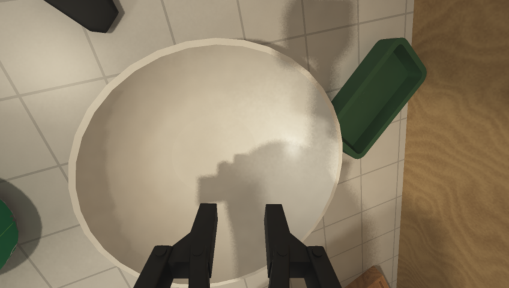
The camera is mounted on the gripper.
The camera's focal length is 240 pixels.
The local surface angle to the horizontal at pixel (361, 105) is 0 deg.
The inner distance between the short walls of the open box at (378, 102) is 9 centimetres.
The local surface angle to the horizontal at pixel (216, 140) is 0 deg.
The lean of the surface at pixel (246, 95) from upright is 56 deg.
